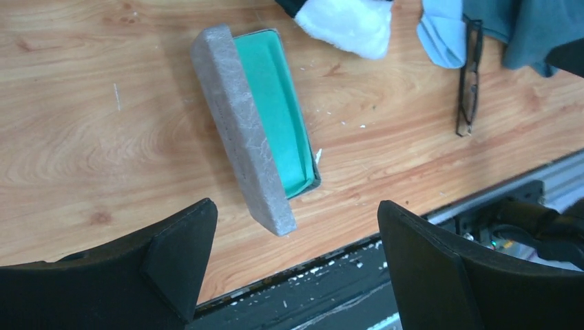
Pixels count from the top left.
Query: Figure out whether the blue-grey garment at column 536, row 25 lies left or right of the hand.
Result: Right.
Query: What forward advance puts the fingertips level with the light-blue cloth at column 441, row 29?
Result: 27.2 cm.
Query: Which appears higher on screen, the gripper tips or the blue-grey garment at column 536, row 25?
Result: The blue-grey garment at column 536, row 25.
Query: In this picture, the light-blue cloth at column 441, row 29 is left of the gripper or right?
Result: Right.
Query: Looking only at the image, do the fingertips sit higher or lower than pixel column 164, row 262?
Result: Higher.
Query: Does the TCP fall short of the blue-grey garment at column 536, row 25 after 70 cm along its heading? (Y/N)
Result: N.
